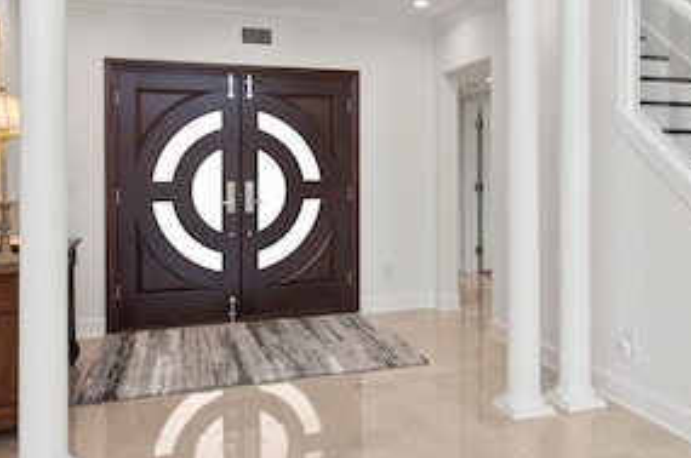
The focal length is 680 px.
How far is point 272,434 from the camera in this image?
142 inches

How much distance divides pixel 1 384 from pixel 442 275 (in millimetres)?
3870

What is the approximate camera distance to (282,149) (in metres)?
6.08

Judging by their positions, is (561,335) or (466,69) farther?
(466,69)

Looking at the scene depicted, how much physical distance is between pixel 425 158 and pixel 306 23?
5.45 ft

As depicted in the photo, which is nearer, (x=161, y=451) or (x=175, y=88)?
(x=161, y=451)

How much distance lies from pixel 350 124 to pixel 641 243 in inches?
128

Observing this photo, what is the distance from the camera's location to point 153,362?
4962 mm

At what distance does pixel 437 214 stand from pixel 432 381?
2.36 meters

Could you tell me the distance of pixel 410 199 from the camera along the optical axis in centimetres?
643

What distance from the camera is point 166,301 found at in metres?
5.95

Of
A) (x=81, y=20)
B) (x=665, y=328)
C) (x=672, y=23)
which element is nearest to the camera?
(x=665, y=328)

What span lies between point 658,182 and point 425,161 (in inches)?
124

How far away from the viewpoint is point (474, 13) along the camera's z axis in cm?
549

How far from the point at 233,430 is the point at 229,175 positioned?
277cm

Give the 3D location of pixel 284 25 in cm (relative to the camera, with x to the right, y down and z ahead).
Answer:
(-52, -181, 599)

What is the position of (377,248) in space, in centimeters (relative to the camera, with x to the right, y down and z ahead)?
(32, 16, 640)

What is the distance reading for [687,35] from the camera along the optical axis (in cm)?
409

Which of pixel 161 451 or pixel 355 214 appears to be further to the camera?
pixel 355 214

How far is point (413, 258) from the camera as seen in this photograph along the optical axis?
6.49 metres

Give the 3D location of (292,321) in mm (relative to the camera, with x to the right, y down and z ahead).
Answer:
(-430, 774, 6114)

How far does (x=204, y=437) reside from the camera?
3.62 meters

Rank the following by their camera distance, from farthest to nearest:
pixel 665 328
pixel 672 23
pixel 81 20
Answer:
pixel 81 20 > pixel 672 23 > pixel 665 328
